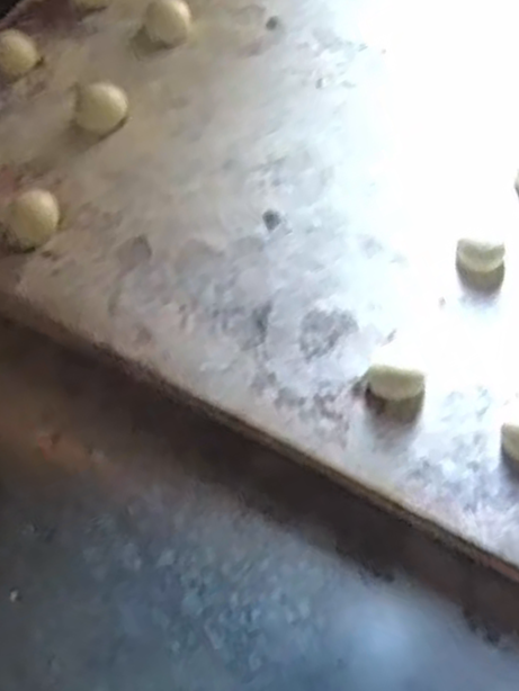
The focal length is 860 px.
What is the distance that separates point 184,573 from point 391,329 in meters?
0.191

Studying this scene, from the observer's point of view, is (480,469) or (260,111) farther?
(260,111)

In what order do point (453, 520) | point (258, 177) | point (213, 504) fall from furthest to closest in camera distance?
point (258, 177) > point (213, 504) > point (453, 520)

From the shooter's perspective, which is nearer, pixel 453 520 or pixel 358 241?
pixel 453 520

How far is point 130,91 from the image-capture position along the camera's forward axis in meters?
0.633

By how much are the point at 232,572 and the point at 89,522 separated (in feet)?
0.305

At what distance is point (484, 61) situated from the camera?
0.620 meters

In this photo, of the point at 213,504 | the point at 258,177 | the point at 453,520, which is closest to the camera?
the point at 453,520

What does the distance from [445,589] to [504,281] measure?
0.638 ft

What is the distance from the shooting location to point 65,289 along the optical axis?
1.887 feet

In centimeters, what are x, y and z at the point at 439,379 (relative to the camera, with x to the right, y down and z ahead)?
(11.0, 2.1, 51.6)

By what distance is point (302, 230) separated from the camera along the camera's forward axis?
0.571 meters

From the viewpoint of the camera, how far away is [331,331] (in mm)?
540

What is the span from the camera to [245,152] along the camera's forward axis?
60.5cm

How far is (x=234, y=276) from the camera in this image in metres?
0.564

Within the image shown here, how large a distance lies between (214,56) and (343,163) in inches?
5.48

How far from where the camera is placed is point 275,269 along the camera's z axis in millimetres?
562

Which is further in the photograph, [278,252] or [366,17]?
[366,17]

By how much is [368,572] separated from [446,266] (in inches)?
7.77

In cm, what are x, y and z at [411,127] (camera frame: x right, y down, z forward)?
(10.8, -15.5, 59.7)

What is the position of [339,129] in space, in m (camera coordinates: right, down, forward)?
(0.057, -0.153, 0.601)

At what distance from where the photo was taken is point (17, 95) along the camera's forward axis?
0.646 meters

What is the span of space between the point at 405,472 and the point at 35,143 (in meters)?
0.347
